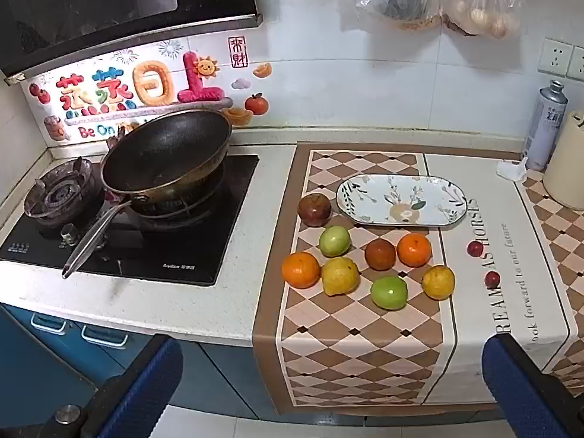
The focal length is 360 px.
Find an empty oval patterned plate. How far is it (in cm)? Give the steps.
Position in the image: (400, 199)
Edges: (335, 197), (467, 203)
Size in the image = sqrt((467 - 335)**2 + (203 - 197)**2) = 132 px
Physical size ~ 28.6 cm
Depth = focal length * physical size / size in the image = 360 * 28.6 / 132 = 78.0 cm
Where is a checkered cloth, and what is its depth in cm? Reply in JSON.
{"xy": [359, 360], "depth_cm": 57.9}
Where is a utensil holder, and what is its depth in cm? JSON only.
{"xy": [577, 170], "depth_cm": 68.8}
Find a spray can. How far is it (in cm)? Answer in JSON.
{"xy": [547, 126], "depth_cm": 76.2}
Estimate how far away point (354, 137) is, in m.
0.930
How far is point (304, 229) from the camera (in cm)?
72.8
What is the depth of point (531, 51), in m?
0.706
